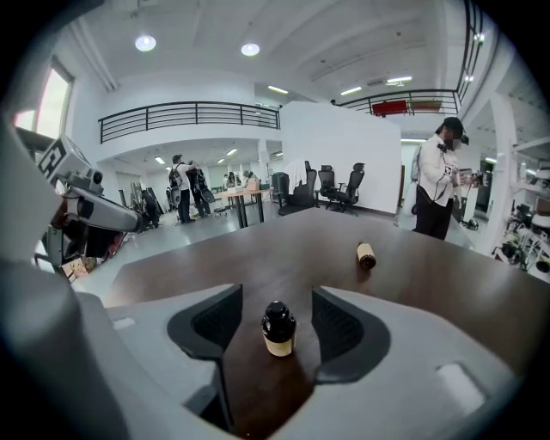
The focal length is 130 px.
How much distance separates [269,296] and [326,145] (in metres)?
3.933

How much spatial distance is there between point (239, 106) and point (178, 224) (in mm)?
4189

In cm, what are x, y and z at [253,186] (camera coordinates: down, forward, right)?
(-49.2, 181.0, -32.0)

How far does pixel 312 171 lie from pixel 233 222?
209.5 cm

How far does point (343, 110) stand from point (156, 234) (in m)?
5.671

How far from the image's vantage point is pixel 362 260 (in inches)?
8.47

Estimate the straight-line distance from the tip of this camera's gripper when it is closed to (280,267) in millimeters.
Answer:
148

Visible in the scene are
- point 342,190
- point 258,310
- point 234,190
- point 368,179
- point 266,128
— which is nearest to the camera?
point 258,310

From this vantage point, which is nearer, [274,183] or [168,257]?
[168,257]

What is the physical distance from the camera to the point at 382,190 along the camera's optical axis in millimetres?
2414

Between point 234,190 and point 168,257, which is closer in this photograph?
point 168,257

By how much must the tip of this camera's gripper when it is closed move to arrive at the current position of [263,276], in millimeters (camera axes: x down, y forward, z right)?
(49, 123, -17)

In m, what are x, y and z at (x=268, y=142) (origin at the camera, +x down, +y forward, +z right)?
(-2.932, 4.374, -0.286)

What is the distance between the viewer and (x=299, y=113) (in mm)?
3379

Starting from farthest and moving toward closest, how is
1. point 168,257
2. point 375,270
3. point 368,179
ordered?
1. point 368,179
2. point 168,257
3. point 375,270

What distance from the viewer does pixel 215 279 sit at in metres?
0.222

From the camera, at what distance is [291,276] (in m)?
0.223

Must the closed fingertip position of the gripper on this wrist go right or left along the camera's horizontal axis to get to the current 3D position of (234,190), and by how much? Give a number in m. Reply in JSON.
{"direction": "left", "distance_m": 0.624}

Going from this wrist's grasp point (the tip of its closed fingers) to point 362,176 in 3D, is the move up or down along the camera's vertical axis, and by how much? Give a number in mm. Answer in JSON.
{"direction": "up", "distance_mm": 929}

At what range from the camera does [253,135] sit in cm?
379.2

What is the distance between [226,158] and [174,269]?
562.9 centimetres

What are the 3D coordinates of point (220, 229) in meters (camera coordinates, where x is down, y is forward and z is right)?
(0.168, 2.624, -1.185)

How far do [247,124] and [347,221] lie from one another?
4725 mm

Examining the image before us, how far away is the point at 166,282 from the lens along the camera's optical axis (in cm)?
20.5

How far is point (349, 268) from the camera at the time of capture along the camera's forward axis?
8.79 inches

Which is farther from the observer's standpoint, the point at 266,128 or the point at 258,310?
the point at 266,128

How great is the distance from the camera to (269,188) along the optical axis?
189.7cm
